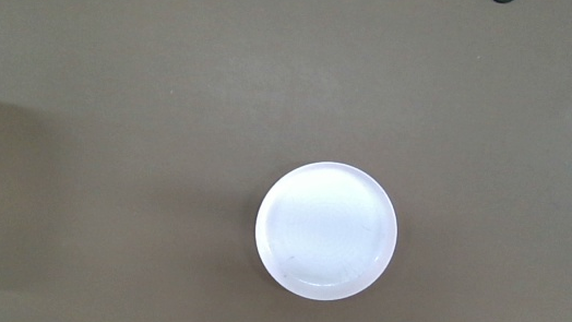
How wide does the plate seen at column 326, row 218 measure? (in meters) 0.185 meters.
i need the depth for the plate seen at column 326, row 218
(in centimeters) 56.7 centimeters.
